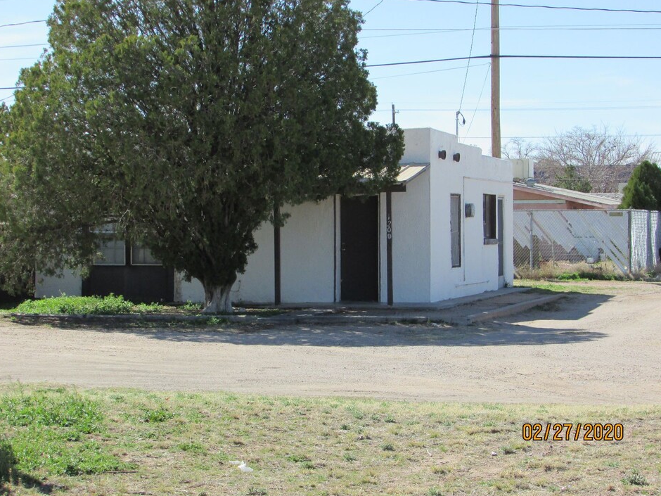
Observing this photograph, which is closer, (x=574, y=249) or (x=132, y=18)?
(x=132, y=18)

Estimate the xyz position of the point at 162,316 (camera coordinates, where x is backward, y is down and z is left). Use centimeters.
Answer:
(-1513, 134, 326)

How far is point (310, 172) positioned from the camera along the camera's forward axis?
14.5 metres

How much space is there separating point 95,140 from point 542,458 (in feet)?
35.5

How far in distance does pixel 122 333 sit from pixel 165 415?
23.7ft

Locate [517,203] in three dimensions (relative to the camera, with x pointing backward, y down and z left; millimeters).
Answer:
(-33668, -1911, -8087)

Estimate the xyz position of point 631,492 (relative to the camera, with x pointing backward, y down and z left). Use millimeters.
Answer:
(-5096, 1599, -1965)

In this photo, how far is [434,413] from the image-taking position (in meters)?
6.95

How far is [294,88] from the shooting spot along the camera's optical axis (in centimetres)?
1428

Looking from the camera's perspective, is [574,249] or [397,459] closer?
[397,459]

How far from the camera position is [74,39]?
14.8 meters

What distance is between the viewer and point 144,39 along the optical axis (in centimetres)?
1386

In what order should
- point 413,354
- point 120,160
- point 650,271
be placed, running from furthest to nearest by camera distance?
point 650,271
point 120,160
point 413,354

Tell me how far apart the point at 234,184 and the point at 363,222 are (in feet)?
13.6

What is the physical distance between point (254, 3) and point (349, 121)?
286 centimetres

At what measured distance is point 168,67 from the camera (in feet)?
44.9

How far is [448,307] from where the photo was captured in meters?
16.3

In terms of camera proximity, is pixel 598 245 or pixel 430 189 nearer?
pixel 430 189

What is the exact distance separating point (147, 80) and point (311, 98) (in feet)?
9.71

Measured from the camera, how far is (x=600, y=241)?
2582 cm

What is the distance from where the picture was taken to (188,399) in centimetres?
740

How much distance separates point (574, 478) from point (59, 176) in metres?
11.3

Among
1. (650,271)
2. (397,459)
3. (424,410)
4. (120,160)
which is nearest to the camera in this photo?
(397,459)
